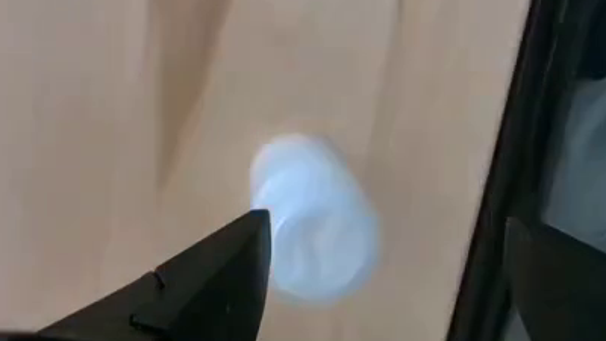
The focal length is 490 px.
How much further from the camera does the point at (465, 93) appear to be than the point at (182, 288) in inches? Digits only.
4.5
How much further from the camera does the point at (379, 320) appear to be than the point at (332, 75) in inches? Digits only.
1.1
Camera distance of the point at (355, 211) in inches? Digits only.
7.5
